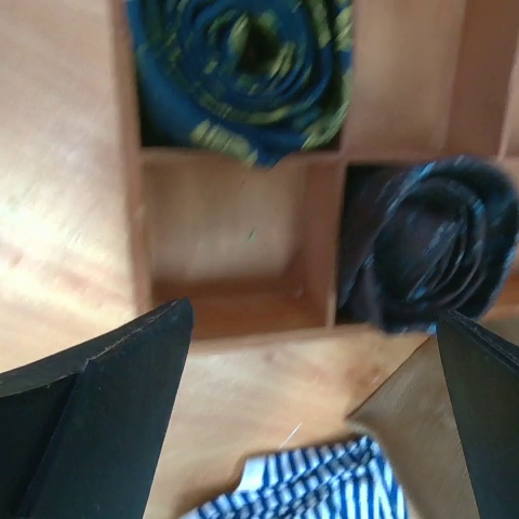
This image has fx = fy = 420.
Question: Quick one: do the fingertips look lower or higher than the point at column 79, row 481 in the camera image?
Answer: higher

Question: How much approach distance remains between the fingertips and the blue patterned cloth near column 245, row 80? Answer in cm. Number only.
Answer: 8.0

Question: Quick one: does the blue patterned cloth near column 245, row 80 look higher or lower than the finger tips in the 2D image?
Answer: higher

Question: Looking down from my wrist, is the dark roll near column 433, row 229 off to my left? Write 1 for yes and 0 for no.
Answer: 0

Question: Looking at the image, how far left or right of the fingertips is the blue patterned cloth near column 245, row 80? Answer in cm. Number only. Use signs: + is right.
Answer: -2.9

